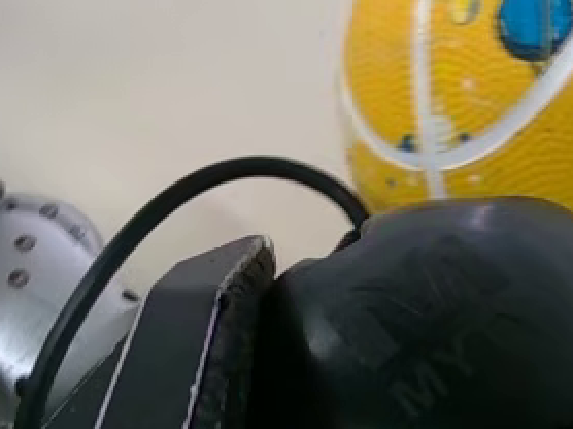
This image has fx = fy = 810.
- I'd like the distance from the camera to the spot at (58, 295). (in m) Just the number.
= 0.233
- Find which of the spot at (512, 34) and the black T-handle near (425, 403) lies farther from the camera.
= spot at (512, 34)
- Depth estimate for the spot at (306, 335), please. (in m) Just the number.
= 0.077
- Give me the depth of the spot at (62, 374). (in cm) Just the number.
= 21.0
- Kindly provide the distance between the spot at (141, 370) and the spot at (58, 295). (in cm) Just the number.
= 17.2
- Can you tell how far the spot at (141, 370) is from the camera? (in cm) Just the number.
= 6.9
